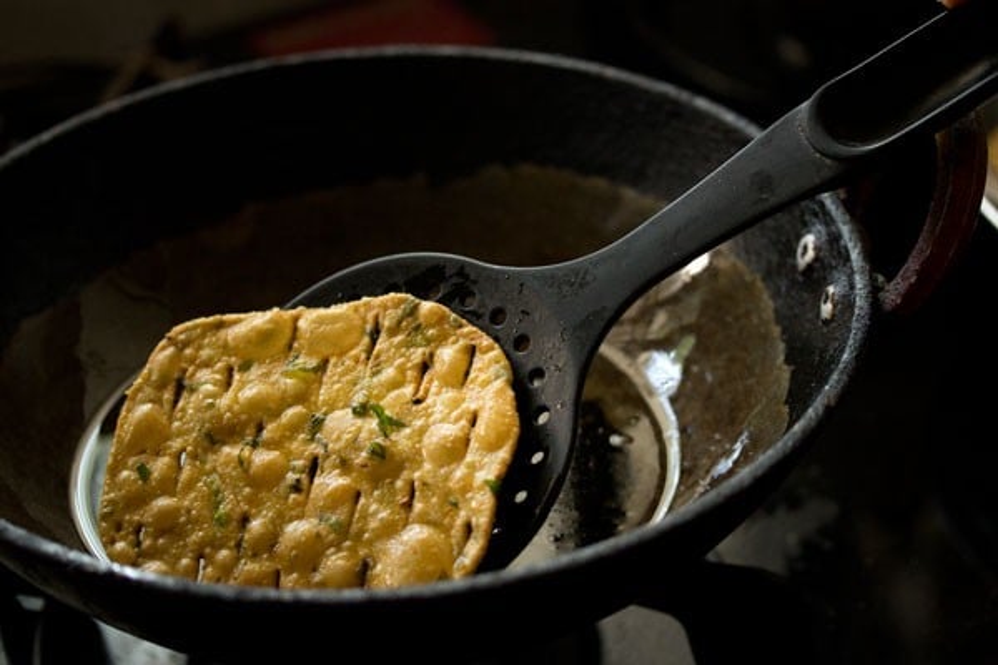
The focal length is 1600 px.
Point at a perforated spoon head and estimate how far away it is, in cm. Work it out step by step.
Pixel: (524, 354)
Edge pixels: (428, 255), (561, 484)
Size in the image = sqrt((561 - 428)^2 + (484 - 255)^2) = 265 px
Actual size ≈ 8.5 cm
Depth = focal length * actual size / size in the image = 1600 * 8.5 / 265 = 51.3 cm
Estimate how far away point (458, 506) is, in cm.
47.5
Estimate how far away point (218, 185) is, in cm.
61.5
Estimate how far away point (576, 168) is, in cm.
62.0
